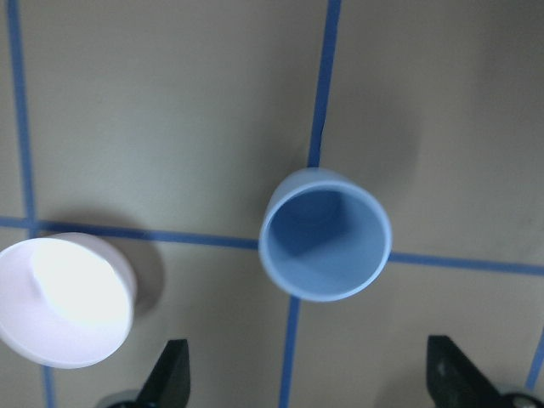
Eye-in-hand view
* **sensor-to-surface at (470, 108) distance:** 317 millimeters
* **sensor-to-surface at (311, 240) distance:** 323 millimeters
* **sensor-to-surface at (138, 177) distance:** 335 millimeters
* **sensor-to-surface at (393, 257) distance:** 355 millimeters
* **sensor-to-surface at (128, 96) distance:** 317 millimeters
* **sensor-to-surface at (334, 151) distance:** 328 millimeters
